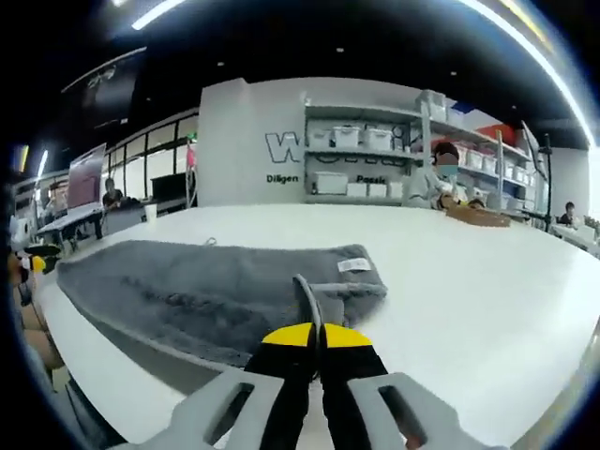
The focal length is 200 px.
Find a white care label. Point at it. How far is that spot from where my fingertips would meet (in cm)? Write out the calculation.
Where the fingertips would meet: at (327, 314), depth ~ 12.8 cm
White care label: at (359, 262), depth ~ 31.5 cm
Ahead = object depth - fingertip depth = 31.5 - 12.8 = 18.7 cm
Right of the fingertips ~ 6.8 cm
Down from the fingertips ~ -0.7 cm
Distance = sqrt(ahead**2 + right**2 + down**2) = sqrt(18.7**2 + 6.8**2 + (-0.7)**2) = 19.9 cm
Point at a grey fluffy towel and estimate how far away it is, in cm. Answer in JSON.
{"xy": [204, 302], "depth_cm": 20.5}
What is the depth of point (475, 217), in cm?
67.0
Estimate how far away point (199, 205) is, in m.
2.768
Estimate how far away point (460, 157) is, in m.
2.021
